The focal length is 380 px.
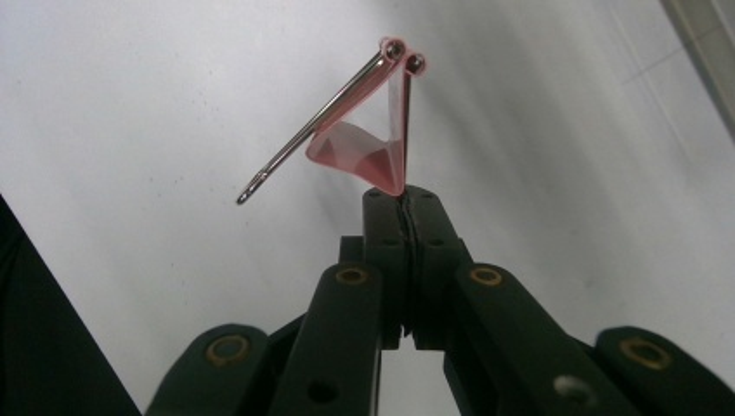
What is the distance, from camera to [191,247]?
0.447ft

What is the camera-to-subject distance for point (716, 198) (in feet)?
0.42

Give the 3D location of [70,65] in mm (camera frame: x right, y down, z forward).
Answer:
(-106, -51, 133)

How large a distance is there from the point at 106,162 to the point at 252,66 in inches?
2.49

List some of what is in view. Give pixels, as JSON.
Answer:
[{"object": "red binder clip", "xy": [373, 148]}]

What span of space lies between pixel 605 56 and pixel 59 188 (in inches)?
7.81

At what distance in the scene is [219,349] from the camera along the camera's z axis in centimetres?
5.7

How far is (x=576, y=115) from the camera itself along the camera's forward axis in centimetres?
12.9

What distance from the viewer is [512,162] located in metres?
0.13

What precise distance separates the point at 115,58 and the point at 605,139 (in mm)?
174

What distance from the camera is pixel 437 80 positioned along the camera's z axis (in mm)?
130

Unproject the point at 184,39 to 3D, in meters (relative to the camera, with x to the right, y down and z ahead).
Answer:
(-0.064, -0.059, 0.131)

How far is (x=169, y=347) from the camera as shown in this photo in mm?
139

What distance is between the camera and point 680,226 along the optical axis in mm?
130
